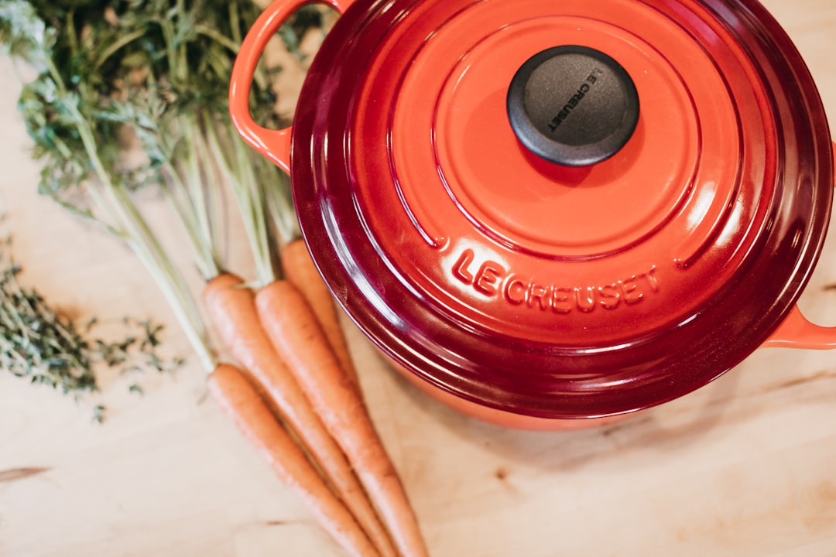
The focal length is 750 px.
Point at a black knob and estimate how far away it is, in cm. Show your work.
Position in the image: (573, 105)
Edge pixels: (509, 93), (638, 118)
Size in pixels = √((638 − 509)² + (118 − 93)²) = 131 px
Actual size ≈ 5.1 cm
Depth = focal length × actual size ÷ size in pixels = 750 × 5.1 ÷ 131 = 29.2 cm
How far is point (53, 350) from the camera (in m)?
0.441
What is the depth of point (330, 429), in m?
0.453
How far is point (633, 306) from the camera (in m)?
0.314
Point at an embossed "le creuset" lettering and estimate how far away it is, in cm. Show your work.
Position in the image: (550, 292)
Edge pixels: (453, 275), (656, 292)
Size in pixels = √((656 − 453)² + (292 − 275)²) = 204 px
Actual size ≈ 8.5 cm
Depth = focal length × actual size ÷ size in pixels = 750 × 8.5 ÷ 204 = 31.2 cm
